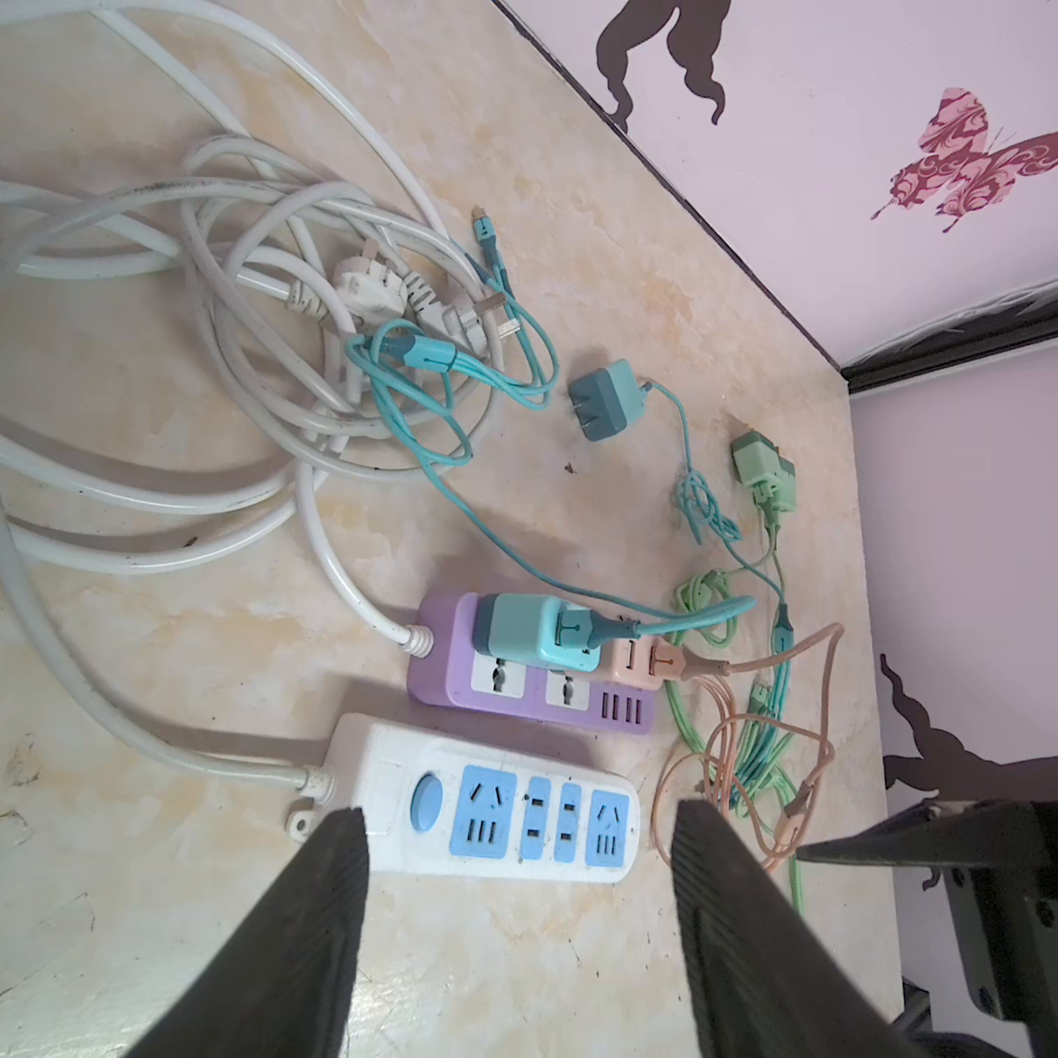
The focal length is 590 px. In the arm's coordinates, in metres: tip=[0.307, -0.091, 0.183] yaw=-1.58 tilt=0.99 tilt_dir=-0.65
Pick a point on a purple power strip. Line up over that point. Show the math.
Purple power strip: at (457, 677)
Going straight down, the gripper lands at: (207, 756)
Error right in the image ≈ 0.097 m
Error up in the image ≈ 0.024 m
Image right, in the arm's axes = (cos(yaw), sin(yaw)) = (cos(-1.58), sin(-1.58)) = (-0.009, -1.000)
Image up, in the arm's axes = (-sin(yaw), cos(yaw)) = (1.000, -0.009)
Move = error right * image right + error up * image up = 0.097 * (-0.009, -1.000) + 0.024 * (1.000, -0.009) = (0.023, -0.097) m
Goal = tip + move = (0.307, -0.091) + (0.023, -0.097) = (0.330, -0.188) m
Length of the move = sqrt(0.023^2 + (-0.097)^2) = 0.100 m
Lined up already (within 0.02 m)? 0.100 >= 0.02, so no
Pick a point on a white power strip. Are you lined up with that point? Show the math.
White power strip: at (468, 809)
Going straight down, the gripper lands at: (207, 756)
Error right in the image ≈ 0.107 m
Error up in the image ≈ -0.029 m
Image right, in the arm's axes = (cos(yaw), sin(yaw)) = (cos(-1.58), sin(-1.58)) = (-0.009, -1.000)
Image up, in the arm's axes = (-sin(yaw), cos(yaw)) = (1.000, -0.009)
Move = error right * image right + error up * image up = 0.107 * (-0.009, -1.000) + (-0.029) * (1.000, -0.009) = (-0.030, -0.107) m
Goal = tip + move = (0.307, -0.091) + (-0.030, -0.107) = (0.277, -0.198) m
Length of the move = sqrt((-0.030)^2 + (-0.107)^2) = 0.111 m
Lined up (within 0.02 m)? 0.111 >= 0.02, so no
